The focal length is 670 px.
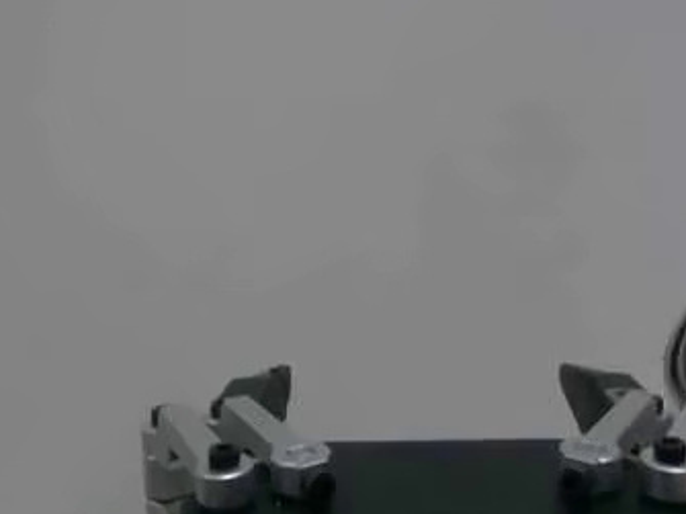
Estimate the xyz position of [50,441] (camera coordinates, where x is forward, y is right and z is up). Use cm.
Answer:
(64.4, -26.7, -16.8)

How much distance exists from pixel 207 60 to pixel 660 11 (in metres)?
0.39

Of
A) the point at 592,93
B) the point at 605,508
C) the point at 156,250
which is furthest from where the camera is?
the point at 156,250

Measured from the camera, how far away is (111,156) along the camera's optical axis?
60.7cm

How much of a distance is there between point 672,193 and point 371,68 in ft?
0.94

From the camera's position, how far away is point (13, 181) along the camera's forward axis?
0.62 metres

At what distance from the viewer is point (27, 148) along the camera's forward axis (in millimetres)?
613

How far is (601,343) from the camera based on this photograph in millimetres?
588

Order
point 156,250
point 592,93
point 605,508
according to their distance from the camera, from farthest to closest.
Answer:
point 156,250
point 592,93
point 605,508

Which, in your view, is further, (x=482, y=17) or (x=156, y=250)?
(x=156, y=250)

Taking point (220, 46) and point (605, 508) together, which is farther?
point (220, 46)

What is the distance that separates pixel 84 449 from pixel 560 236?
0.47 m

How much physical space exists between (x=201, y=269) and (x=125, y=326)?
0.288ft

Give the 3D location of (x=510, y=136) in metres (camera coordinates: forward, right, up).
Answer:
(0.571, 0.146, 0.105)

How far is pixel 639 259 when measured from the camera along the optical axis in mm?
577

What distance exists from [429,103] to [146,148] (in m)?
0.25

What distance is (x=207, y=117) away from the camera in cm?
59.6

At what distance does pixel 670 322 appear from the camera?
577 mm

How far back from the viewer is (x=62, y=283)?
24.67 inches

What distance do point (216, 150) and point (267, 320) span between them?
158 mm

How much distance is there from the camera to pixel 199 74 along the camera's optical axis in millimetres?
591

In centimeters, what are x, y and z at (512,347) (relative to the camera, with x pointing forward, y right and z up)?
(59.6, 15.2, -8.0)
